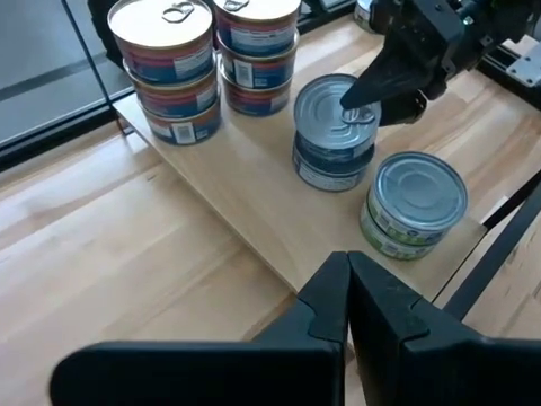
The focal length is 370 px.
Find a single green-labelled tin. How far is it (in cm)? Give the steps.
Pixel: (416, 205)
Opposite edges: (381, 163), (448, 230)
Size in the image = √((448 − 381)² + (230 − 163)²) = 95 px
True size ≈ 8.4 cm
Distance from the camera = focal length × true size ÷ size in the image = 370 × 8.4 ÷ 95 = 32.7 cm
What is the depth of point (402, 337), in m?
0.059
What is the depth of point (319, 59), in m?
0.585
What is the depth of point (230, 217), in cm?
36.2
